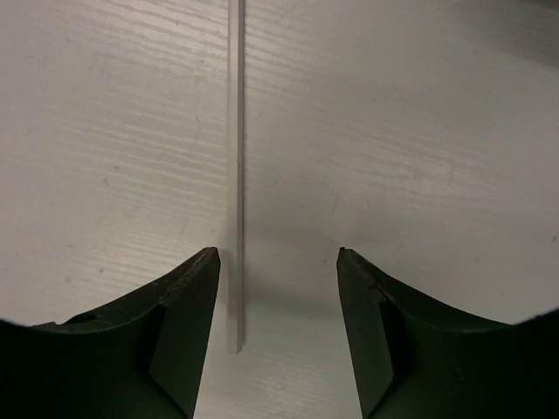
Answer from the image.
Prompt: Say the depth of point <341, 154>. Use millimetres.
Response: ~148 millimetres.

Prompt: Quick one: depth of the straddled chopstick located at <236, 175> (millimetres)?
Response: ~148 millimetres.

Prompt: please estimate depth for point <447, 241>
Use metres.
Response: ~0.154 metres.

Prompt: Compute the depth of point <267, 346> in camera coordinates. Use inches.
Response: ~6.5 inches.

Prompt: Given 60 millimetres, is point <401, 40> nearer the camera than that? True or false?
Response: False.

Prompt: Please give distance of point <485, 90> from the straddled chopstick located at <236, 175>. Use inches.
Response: ~4.3 inches.

